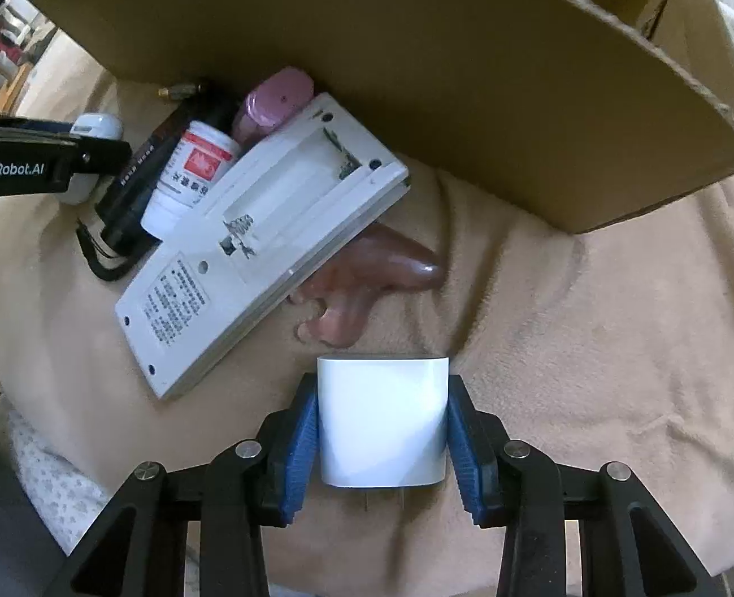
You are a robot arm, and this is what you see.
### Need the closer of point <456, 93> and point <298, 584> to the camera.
point <456, 93>

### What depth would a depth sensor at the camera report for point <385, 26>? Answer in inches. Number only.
2.4

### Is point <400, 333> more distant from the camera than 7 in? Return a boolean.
false

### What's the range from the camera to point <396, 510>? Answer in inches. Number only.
4.9

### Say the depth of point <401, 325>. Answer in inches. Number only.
5.0

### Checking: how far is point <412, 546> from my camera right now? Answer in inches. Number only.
4.8

